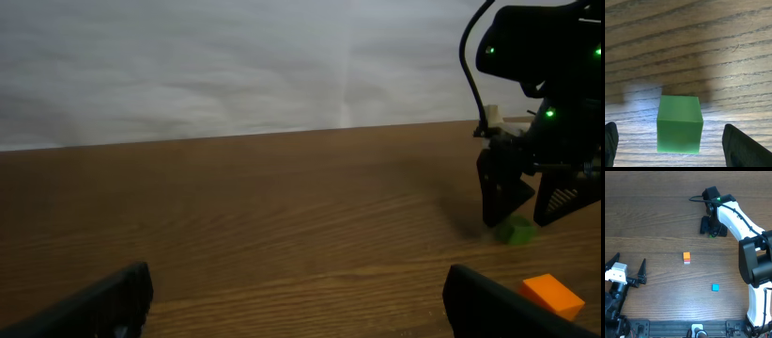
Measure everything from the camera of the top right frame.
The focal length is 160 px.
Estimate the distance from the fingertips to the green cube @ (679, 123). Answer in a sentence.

The straight-line distance between the gripper tips and the green cube @ (679, 123) is 0.5 in.

